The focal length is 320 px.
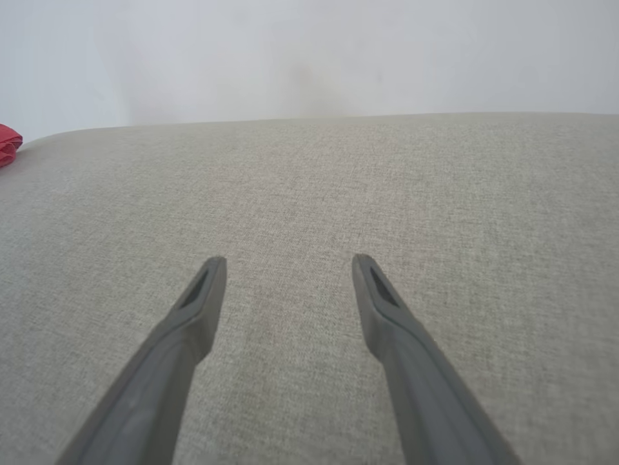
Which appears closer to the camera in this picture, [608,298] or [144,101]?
[608,298]

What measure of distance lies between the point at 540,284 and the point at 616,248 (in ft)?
0.148

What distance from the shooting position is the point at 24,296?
0.172 metres

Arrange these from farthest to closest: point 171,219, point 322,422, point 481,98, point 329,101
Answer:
1. point 329,101
2. point 481,98
3. point 171,219
4. point 322,422

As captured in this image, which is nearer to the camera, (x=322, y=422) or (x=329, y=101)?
(x=322, y=422)

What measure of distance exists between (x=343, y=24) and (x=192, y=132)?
274 mm

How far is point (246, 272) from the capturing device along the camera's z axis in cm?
15.9

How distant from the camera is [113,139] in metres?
0.380

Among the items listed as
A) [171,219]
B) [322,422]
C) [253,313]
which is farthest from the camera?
[171,219]

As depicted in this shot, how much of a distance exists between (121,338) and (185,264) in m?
0.048

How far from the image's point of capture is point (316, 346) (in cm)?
12.3

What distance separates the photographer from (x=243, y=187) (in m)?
0.226

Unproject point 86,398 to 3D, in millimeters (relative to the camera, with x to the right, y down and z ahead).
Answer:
(-93, 69, 121)

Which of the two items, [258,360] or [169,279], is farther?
[169,279]

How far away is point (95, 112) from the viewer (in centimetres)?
69.5

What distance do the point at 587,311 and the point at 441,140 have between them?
0.165 m

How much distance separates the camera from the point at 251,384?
11.5cm

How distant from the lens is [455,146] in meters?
0.237

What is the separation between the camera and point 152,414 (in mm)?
57

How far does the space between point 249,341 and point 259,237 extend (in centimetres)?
6.6

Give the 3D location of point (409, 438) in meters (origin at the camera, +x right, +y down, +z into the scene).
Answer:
(0.021, 0.044, 0.063)

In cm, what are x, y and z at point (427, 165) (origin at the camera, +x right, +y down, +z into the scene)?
(8.0, -4.5, 21.8)
